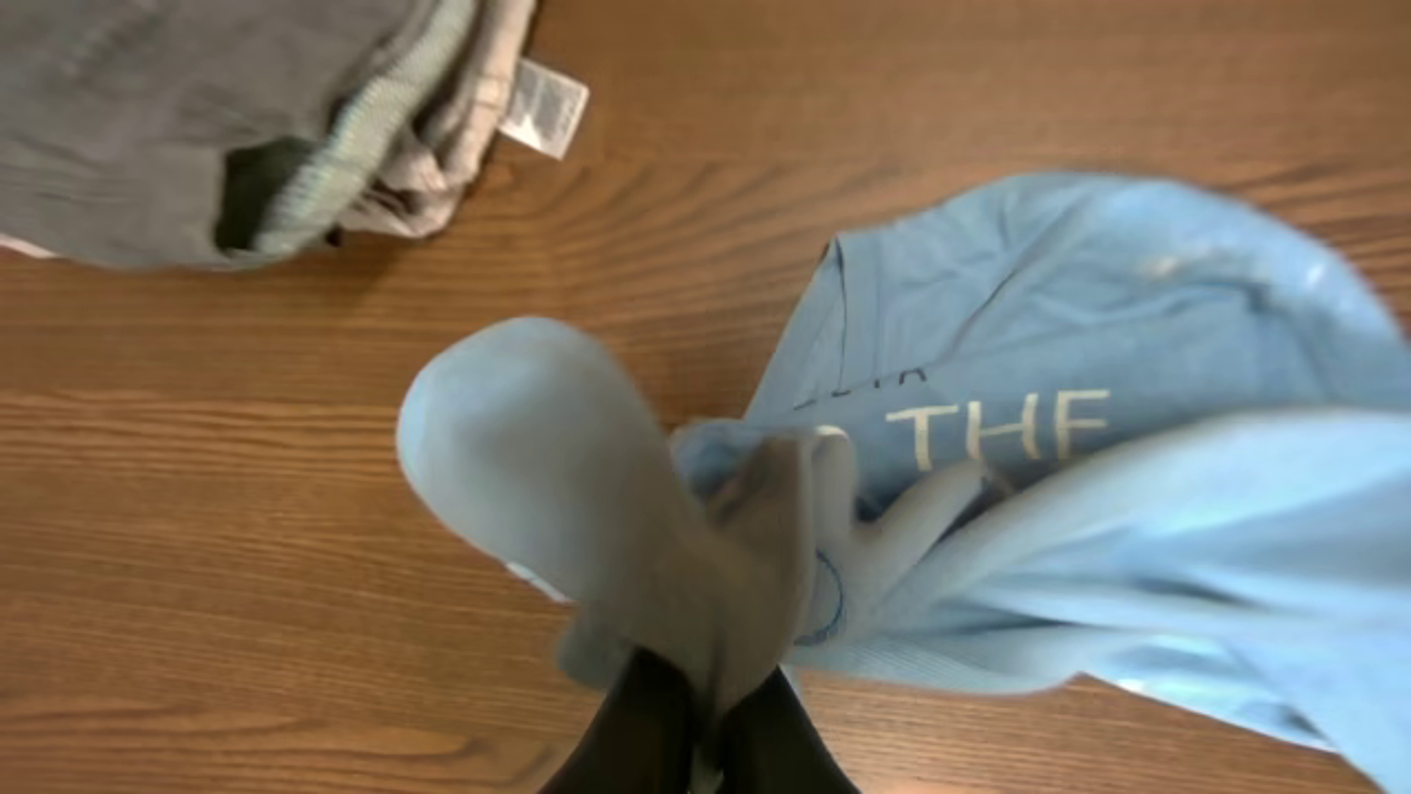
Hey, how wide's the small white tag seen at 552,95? 34 millimeters
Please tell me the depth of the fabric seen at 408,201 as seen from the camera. 340 millimeters
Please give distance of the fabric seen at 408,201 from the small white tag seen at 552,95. 86 millimeters
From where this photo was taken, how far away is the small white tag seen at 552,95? 345 millimeters
